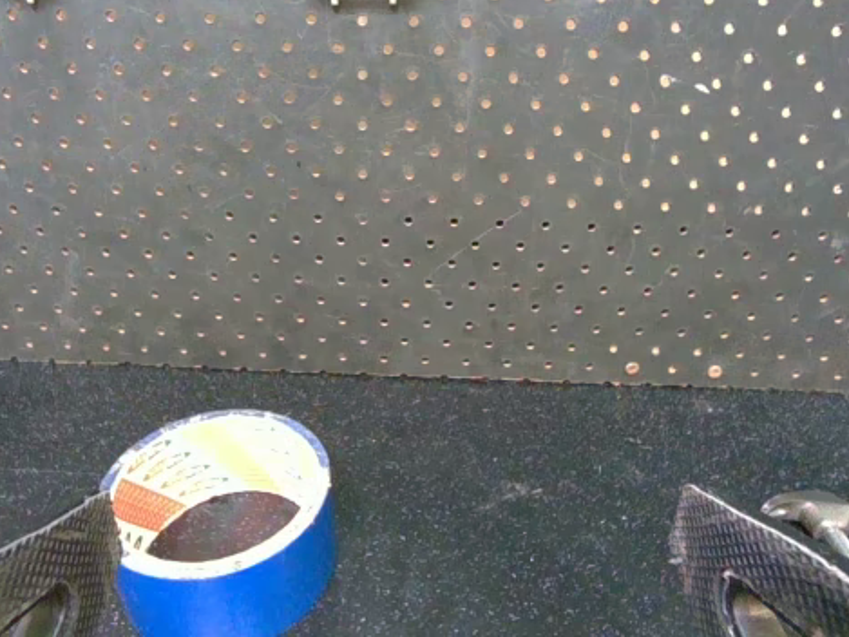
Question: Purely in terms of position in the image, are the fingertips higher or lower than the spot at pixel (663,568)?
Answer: The fingertips are higher in the image.

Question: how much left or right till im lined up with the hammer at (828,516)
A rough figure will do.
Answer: About 8 inches to the right, I think.

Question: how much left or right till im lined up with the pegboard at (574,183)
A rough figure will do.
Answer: About 4 inches to the right, I think.

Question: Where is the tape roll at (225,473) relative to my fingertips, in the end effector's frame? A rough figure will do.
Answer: Move the gripper 3 inches to the left, 5 inches down and 6 inches forward.

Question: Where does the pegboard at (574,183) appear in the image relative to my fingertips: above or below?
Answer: In the image, the pegboard at (574,183) is above the fingertips.

